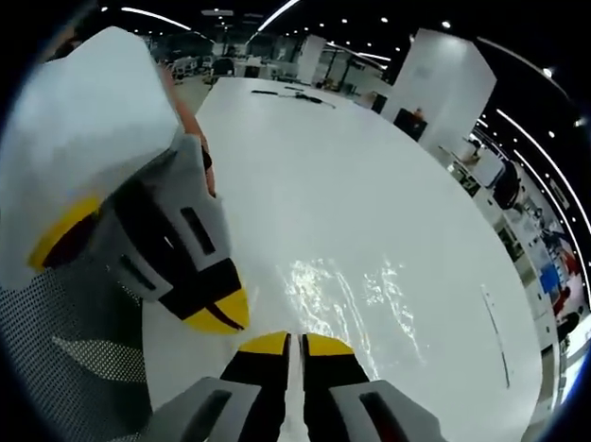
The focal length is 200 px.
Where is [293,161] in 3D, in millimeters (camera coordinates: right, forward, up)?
(-4, 381, 118)

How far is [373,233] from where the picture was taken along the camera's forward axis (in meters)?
0.296

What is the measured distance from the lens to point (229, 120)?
0.465m

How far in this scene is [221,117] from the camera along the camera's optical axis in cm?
47.5

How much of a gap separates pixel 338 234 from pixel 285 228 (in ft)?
0.246

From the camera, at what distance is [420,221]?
372 millimetres

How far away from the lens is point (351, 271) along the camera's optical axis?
0.771 ft

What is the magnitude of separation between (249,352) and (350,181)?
14.45 inches

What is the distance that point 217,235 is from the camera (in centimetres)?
9.2

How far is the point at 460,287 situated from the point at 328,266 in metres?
0.292

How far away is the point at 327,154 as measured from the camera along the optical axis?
1.476ft

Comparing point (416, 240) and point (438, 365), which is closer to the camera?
point (438, 365)

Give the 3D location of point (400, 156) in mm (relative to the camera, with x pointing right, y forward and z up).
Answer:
(398, 661, 254)

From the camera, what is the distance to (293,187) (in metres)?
0.320

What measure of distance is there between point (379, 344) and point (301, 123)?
0.594m

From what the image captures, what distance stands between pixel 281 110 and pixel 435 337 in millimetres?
737

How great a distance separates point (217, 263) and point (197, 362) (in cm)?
10.8

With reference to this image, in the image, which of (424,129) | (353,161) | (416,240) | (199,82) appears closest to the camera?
(416,240)

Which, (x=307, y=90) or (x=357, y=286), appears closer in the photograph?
(x=357, y=286)

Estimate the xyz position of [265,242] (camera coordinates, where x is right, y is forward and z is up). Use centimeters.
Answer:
(-3.6, 23.2, -2.5)

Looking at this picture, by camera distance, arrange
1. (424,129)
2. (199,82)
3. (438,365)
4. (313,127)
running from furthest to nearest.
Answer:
(199,82) > (424,129) > (313,127) > (438,365)

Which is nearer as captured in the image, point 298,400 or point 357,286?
point 298,400

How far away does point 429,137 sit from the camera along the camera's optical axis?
1.750m
